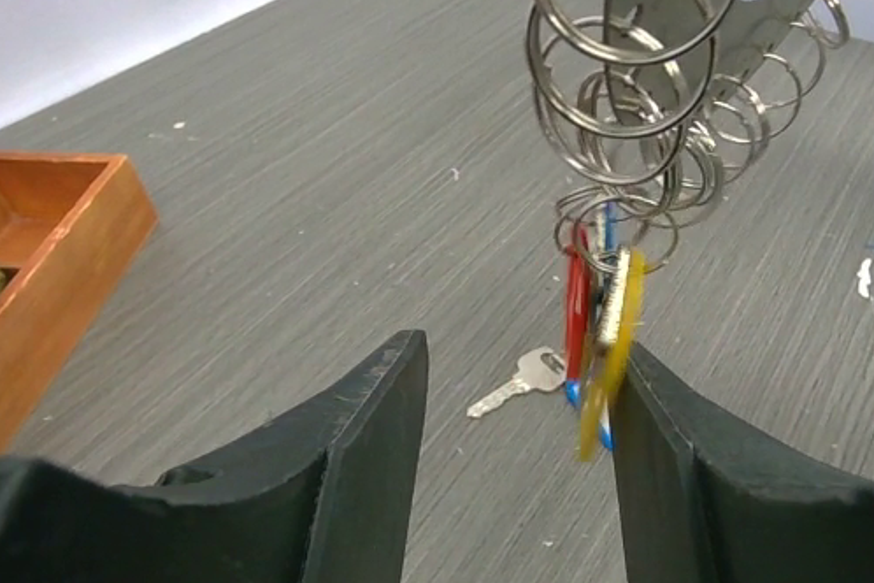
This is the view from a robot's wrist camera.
Operator: Along the approach direction, how far is the silver key past the fingertips?
Robot: The approach-axis offset between the TCP and the silver key is 0.089m.
Operator: How far from the tips of my gripper is the yellow tag?
Robot: Right now, the yellow tag is 0.027m from the gripper tips.
Operator: Give the lateral move that would center the gripper on the silver key.
Robot: The left/right gap between the gripper fingers and the silver key measures 0.010m to the right.
